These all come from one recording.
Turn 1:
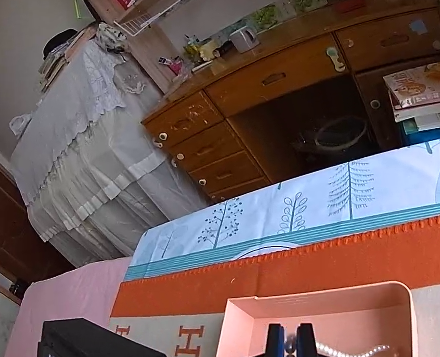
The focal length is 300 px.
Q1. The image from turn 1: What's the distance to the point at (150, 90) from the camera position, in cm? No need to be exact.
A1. 146 cm.

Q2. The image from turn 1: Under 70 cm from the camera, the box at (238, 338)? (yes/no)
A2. Yes.

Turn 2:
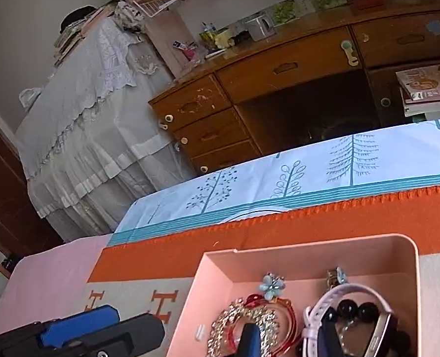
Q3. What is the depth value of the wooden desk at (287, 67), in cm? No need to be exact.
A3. 96 cm.

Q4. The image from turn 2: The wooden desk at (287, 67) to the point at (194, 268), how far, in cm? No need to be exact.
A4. 82 cm.

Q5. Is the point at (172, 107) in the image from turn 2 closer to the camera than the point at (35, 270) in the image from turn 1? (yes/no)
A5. Yes.

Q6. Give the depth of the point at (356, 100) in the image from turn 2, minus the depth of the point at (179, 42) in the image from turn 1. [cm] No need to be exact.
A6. -32 cm.

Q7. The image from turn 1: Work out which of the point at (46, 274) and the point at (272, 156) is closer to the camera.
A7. The point at (272, 156).

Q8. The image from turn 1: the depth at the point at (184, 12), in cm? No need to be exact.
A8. 140 cm.

